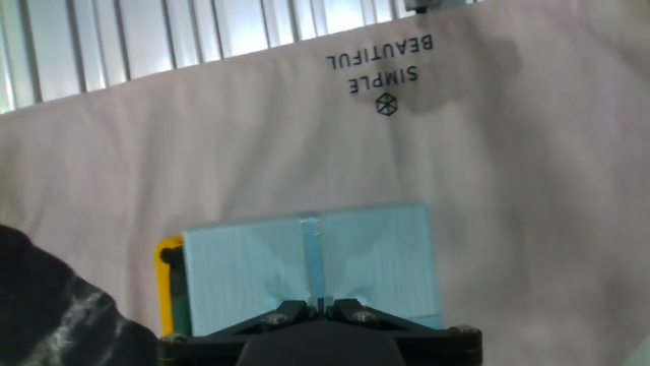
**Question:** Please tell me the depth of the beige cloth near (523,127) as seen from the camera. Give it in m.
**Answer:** 0.356

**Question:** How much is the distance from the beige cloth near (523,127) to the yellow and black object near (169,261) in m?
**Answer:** 0.287

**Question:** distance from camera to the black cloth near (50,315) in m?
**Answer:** 0.373

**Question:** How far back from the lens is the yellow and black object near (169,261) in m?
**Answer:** 0.340

